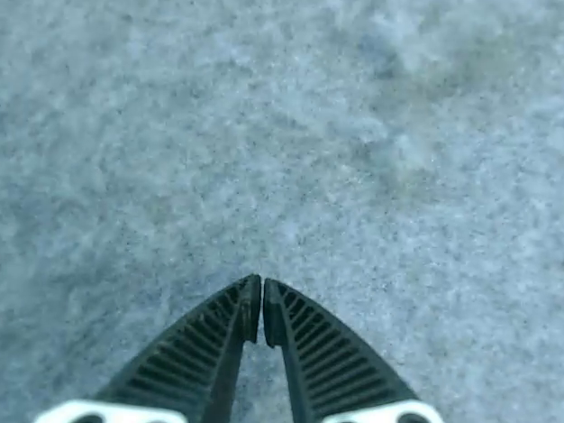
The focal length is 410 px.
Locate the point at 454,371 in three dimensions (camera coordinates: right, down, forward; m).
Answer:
(0.056, 0.052, 0.132)

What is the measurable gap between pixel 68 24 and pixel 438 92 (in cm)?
14.6

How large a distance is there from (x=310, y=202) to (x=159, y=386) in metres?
0.08

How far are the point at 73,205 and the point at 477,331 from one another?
14.8 centimetres

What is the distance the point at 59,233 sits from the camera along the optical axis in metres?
0.15

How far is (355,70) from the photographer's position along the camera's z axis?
0.15 m

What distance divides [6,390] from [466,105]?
190 mm

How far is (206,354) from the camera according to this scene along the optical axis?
9.3cm

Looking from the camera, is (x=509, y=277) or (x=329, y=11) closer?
(x=509, y=277)

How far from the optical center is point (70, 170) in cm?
15.3

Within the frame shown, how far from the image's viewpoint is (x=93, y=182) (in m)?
0.15

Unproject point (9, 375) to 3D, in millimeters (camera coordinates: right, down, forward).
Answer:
(-94, 56, 142)

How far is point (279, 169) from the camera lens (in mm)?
148

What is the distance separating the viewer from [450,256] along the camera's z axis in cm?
13.8

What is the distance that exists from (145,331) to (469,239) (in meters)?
0.12

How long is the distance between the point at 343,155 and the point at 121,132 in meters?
0.08

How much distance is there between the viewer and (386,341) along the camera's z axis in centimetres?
13.5

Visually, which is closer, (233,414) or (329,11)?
(233,414)

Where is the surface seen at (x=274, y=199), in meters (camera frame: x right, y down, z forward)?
(-0.003, -0.004, 0.146)

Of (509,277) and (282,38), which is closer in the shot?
(509,277)

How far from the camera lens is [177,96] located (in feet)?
0.51
